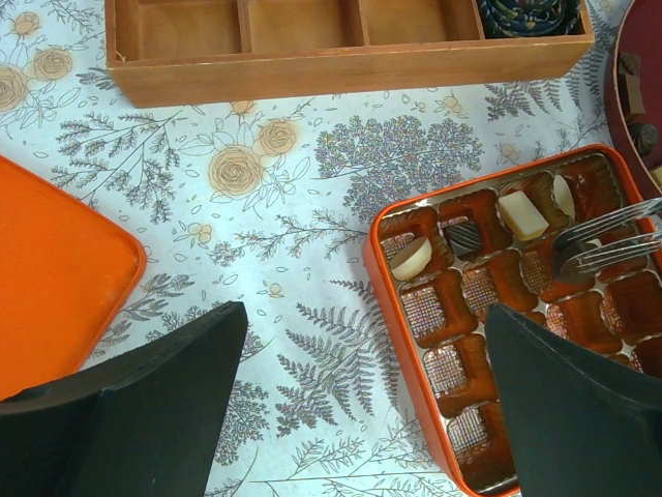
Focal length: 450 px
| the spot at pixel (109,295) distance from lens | 0.313 metres |
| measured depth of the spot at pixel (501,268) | 0.304 metres |
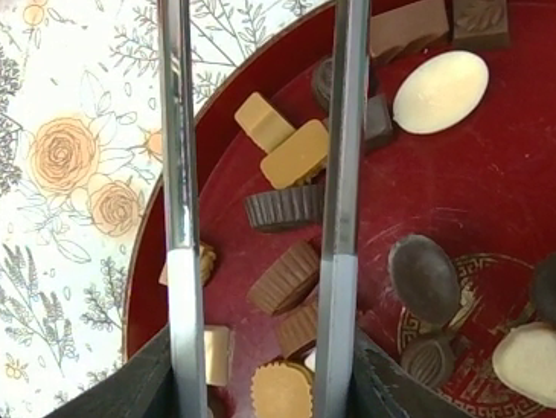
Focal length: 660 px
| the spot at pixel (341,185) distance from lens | 0.111 metres |
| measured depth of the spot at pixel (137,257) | 0.285 metres |
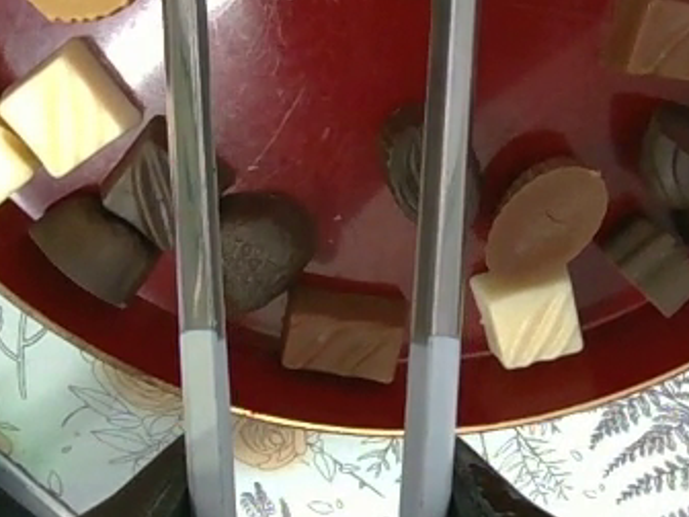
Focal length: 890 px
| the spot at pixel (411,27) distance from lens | 0.231 metres |
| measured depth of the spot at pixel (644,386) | 0.244 metres |
